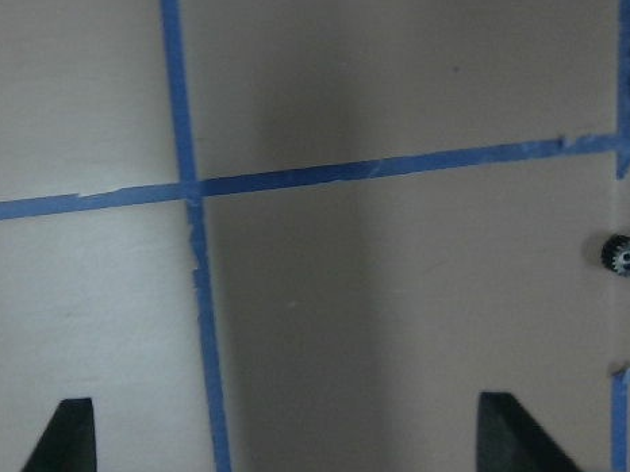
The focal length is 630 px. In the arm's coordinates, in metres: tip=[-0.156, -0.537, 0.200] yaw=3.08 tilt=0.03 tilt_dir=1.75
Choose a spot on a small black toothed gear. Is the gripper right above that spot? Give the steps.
Small black toothed gear: at (625, 254)
Where the gripper would land: (254, 233)
Error right in the picture ~ 0.211 m
Error up in the picture ~ -0.016 m
Picture right, in the arm's axes = (cos(yaw), sin(yaw)) = (cos(3.08), sin(3.08)) = (-0.998, 0.062)
Picture up, in the arm's axes = (-sin(yaw), cos(yaw)) = (-0.062, -0.998)
Move = error right * picture right + error up * picture up = 0.211 * (-0.998, 0.062) + (-0.016) * (-0.062, -0.998) = (-0.210, 0.029) m
Goal = tip + move = (-0.156, -0.537) + (-0.210, 0.029) = (-0.366, -0.508) m
Length of the move = sqrt((-0.210)**2 + 0.029**2) = 0.212 m
Lined up (within 0.02 m)? 0.212 >= 0.02, so no
